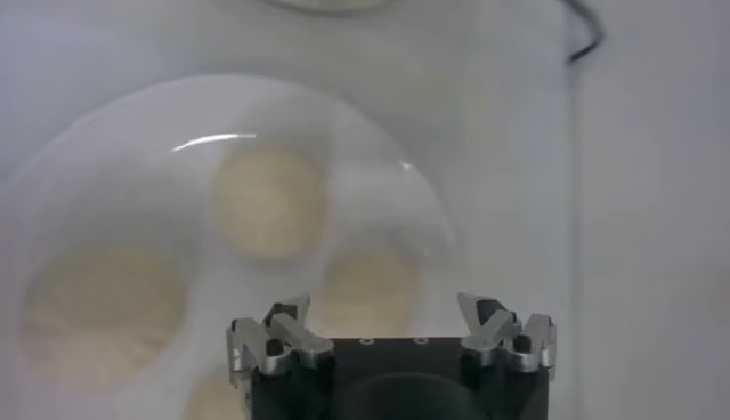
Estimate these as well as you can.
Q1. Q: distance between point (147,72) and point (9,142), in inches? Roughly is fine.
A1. Somewhere around 3in.

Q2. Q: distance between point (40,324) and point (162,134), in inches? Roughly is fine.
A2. Somewhere around 5in.

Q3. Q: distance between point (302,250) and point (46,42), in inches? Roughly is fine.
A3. Somewhere around 8in.

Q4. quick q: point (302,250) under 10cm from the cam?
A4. no

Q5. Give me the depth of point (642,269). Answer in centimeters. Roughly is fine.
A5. That's 42cm.

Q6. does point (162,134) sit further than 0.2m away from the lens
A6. yes

